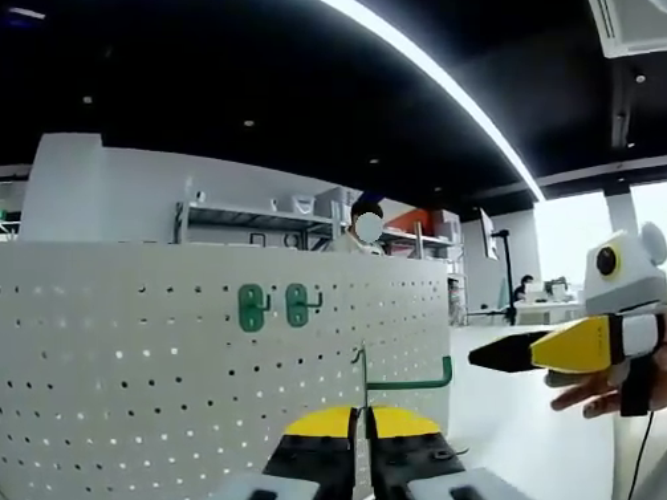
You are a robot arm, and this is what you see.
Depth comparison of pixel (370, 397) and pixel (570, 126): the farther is pixel (570, 126).
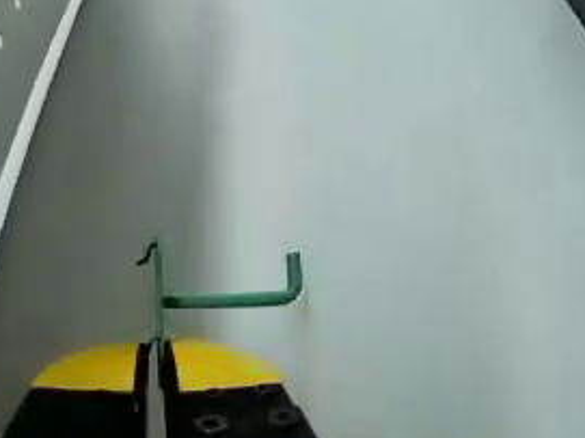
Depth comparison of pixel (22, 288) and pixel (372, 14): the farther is pixel (372, 14).
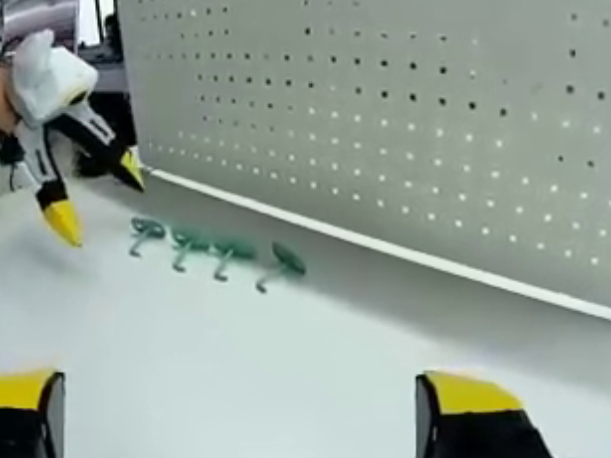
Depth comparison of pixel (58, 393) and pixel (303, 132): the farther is pixel (303, 132).
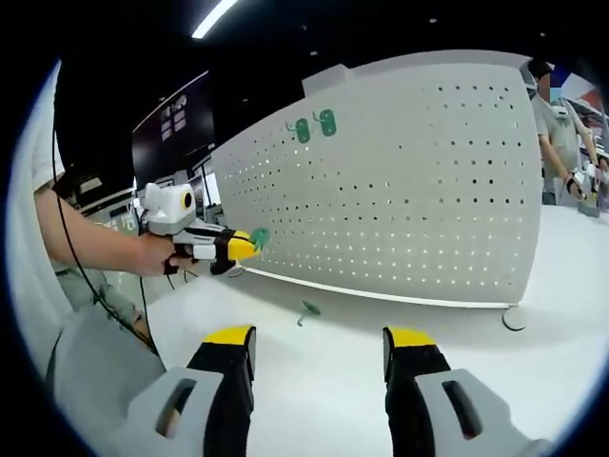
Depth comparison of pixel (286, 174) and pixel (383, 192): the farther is pixel (286, 174).
